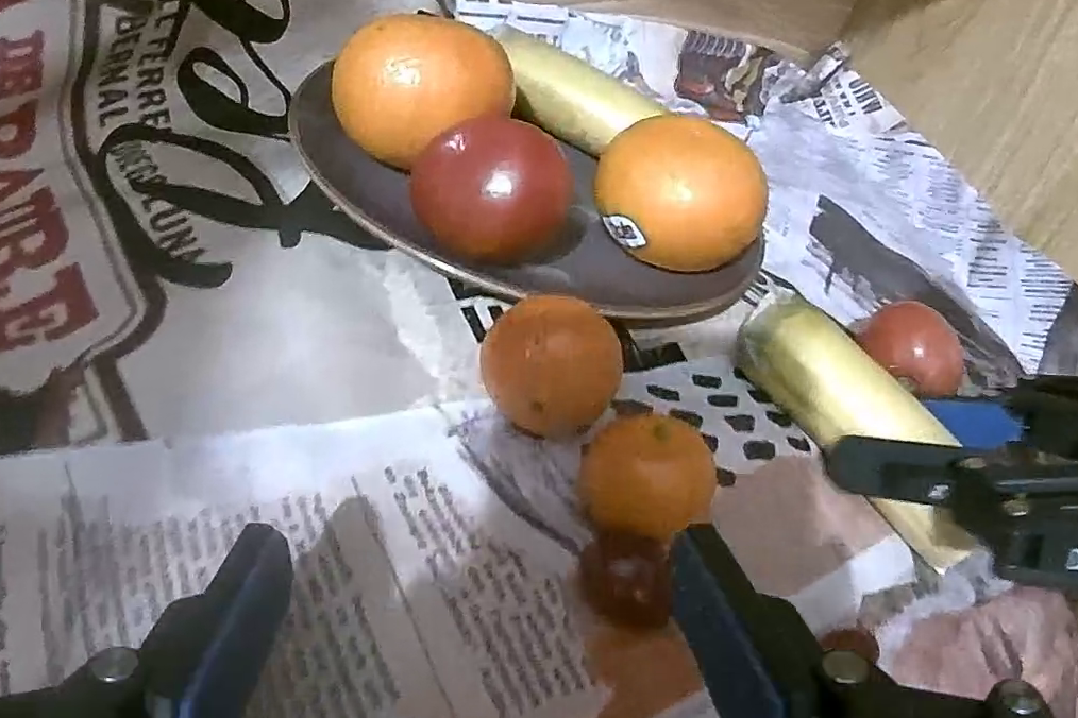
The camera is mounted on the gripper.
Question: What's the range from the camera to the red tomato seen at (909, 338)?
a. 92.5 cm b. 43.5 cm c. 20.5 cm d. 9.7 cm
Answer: c

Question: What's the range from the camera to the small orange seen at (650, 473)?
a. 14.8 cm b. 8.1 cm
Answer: a

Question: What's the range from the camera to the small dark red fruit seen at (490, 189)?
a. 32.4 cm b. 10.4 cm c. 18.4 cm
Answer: c

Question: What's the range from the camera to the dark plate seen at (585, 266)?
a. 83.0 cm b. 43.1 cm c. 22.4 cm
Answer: c

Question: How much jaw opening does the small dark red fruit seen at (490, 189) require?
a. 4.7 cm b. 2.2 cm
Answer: a

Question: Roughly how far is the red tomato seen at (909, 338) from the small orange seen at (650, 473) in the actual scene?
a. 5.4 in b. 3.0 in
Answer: a

